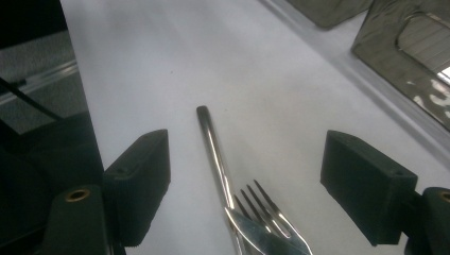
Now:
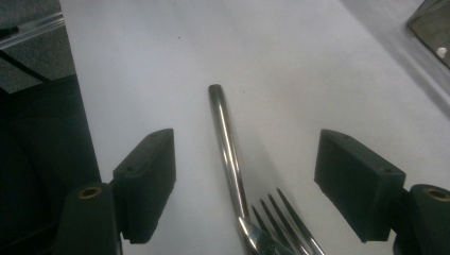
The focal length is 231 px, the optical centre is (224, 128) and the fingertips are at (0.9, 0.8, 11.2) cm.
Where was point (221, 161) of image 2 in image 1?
[209, 165]
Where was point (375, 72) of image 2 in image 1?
[330, 87]
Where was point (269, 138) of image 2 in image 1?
[248, 144]
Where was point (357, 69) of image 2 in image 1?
[315, 86]
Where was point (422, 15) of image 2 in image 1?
[361, 42]
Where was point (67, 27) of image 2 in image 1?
[79, 67]
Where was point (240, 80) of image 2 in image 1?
[222, 101]
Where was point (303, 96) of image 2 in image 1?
[274, 109]
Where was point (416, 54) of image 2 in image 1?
[361, 71]
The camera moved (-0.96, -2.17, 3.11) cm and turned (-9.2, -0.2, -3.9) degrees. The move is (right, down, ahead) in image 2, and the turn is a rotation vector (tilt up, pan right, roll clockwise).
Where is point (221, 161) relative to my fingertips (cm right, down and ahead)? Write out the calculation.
Match in image 1: (209, 165)
Lens distortion: small
Without the rotation = (209, 165) rotated by (9.2, 0.2, 3.9) degrees = (209, 127)
Shift in y = 127 - 161 = -34 px
Pixels from centre = 127 - 128 = -1 px
Depth = (focal length × move down - pixels from centre × move ahead) / shift = (231 × (-2.17) - (-1) × 3.11) / (-34) = (-501.27 - (-3.11)) / (-34) = -498.16 / (-34) = 14.7 cm
Right of the camera = (x - centre x) × depth / focal length = (221 - 224) × 14.7 / 231 = -0.2 cm
Down from the camera = (y - centre y) × depth / focal length = (161 - 128) × 14.7 / 231 = 2.1 cm
From the fingertips = (right, down, depth) - fingertips = (-0.2, 2.1, 14.7) - (0.9, 0.8, 11.2) = (-1.1, 1.3, 3.5) cm
If I closed now, would that point be between the fingertips? no
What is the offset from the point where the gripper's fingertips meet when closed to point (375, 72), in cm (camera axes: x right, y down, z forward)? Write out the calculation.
Match in image 1: (330, 87)
Lens distortion: small
Without the rotation = (330, 87) rotated by (9.2, 0.2, 3.9) degrees = (339, 55)
Shift in x = 339 - 375 = -36 px
Pixels from centre = 339 - 224 = 115 px
Depth = (focal length × move right - pixels from centre × move ahead) / shift = (231 × (-0.96) - 115 × 3.11) / (-36) = (-221.76 - 357.65) / (-36) = -579.41 / (-36) = 16.1 cm
Right of the camera = (x - centre x) × depth / focal length = (375 - 224) × 16.1 / 231 = 10.5 cm
Down from the camera = (y - centre y) × depth / focal length = (72 - 128) × 16.1 / 231 = -3.9 cm
From the fingertips = (right, down, depth) - fingertips = (10.5, -3.9, 16.1) - (0.9, 0.8, 11.2) = (9.6, -4.7, 4.9) cm
If I closed now, would that point be between the fingertips? no
